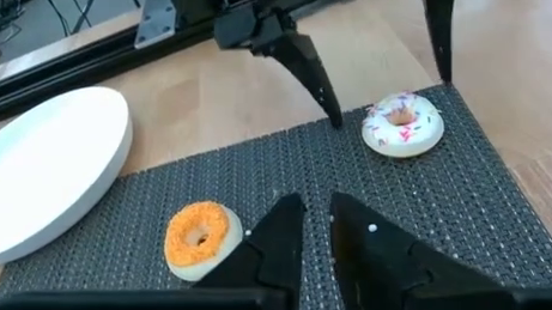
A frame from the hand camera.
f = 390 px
far object the orange donut located at x=201, y=236 vs the spot at x=158, y=216 = The spot at x=158, y=216
estimated depth of the spot at x=167, y=61 = 43.1 cm
camera-nearest of the spot at x=350, y=145 and the spot at x=310, y=250 = The spot at x=310, y=250
the orange donut located at x=201, y=236 to the spot at x=270, y=128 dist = 10.4 cm
the spot at x=188, y=231 z-depth = 24.2 cm
distance camera to the spot at x=66, y=176 = 33.6 cm
